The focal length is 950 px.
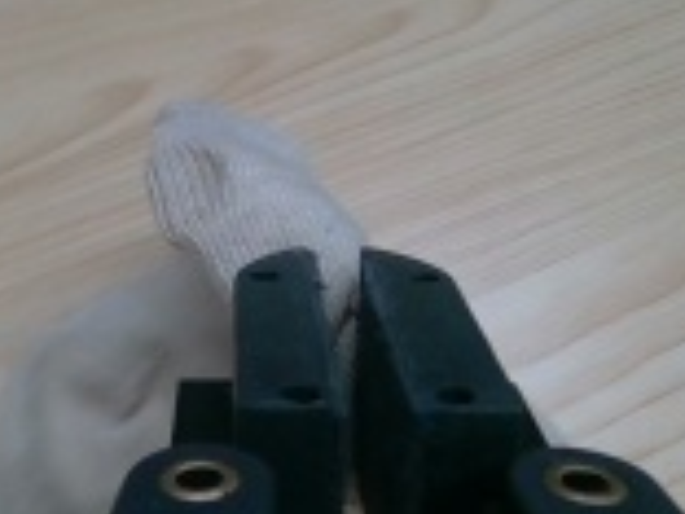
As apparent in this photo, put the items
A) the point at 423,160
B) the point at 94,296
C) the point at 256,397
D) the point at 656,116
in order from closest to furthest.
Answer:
1. the point at 256,397
2. the point at 94,296
3. the point at 423,160
4. the point at 656,116

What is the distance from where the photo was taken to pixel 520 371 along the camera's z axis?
8.05 inches

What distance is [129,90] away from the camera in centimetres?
23.8

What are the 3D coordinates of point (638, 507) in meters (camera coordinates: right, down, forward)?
(0.021, 0.018, 0.072)

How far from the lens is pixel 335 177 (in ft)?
0.758

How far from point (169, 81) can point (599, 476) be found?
0.621 ft

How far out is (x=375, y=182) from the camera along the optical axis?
9.18 inches

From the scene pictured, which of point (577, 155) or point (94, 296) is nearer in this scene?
point (94, 296)

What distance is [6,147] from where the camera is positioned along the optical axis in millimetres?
216

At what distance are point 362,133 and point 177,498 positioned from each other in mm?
183

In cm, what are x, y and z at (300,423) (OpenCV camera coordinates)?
(-0.4, 1.4, 7.9)

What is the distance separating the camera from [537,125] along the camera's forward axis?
0.259 meters

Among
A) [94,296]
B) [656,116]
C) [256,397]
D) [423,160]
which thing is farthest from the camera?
[656,116]

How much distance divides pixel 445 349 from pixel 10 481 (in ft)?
0.346

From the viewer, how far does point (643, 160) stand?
259mm

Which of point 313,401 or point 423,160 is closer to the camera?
point 313,401

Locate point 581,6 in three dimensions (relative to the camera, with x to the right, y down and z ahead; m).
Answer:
(0.072, -0.077, 0.303)

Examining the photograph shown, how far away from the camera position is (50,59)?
0.239 metres

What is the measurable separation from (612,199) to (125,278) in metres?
0.124

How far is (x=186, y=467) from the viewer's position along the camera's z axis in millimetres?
72

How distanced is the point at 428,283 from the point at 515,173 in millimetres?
144

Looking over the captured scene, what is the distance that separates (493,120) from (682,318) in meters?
0.071

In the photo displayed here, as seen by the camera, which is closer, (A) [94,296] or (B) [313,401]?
(B) [313,401]
